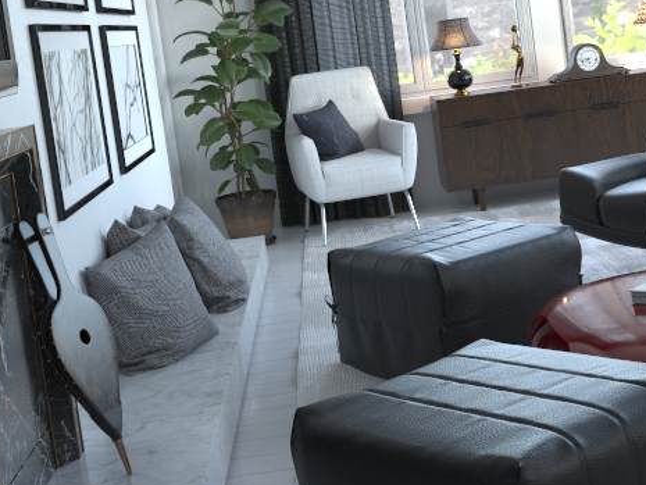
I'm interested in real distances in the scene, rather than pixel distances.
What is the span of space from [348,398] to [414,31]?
4.62 meters

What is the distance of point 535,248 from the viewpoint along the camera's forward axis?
3578 mm

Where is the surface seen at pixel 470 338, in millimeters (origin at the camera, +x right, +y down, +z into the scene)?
(410, 264, 3446)

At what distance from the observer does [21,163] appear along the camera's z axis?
2745 millimetres

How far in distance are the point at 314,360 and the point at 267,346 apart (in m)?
0.36

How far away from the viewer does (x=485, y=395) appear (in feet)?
7.19

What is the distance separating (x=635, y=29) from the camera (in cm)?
668

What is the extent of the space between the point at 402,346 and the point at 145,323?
2.41ft

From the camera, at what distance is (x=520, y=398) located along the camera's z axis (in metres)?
2.15

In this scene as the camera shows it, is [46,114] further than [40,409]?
Yes

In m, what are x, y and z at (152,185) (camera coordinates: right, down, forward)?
(-0.69, -0.23, 5.02)

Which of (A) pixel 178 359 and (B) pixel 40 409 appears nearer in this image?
(B) pixel 40 409

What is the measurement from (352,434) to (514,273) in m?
1.48

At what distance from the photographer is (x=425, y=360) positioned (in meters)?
3.49

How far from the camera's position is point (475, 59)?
6708 mm

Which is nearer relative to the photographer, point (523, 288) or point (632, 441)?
point (632, 441)

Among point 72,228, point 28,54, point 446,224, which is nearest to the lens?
point 28,54

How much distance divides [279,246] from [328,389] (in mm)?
2571

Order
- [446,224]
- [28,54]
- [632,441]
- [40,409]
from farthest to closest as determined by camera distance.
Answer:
[446,224] > [28,54] > [40,409] > [632,441]

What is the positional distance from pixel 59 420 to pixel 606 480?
4.45ft

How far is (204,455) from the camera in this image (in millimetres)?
2786

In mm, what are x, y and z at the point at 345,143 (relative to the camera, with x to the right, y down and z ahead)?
(111, -493, 6131)

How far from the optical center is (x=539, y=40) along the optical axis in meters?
6.67
